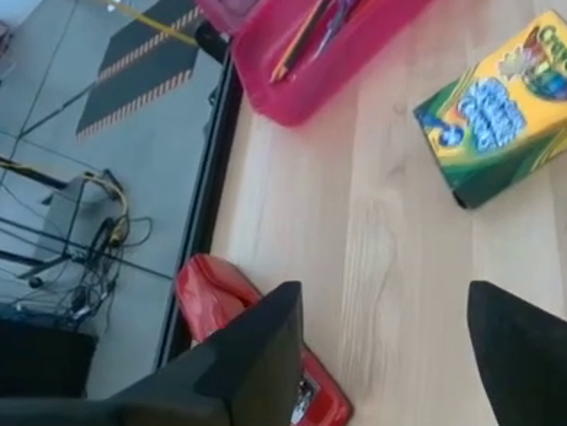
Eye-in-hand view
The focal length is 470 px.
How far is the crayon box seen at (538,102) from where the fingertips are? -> Approximately 7.1 in.
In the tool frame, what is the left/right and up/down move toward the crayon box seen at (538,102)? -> 3.5 in right and 1.2 in up.
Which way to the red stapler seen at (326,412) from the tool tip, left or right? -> Left.
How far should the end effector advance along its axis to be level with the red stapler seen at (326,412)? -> Approximately 4.8 in.
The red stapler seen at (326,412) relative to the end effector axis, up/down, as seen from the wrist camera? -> 5.6 in down.
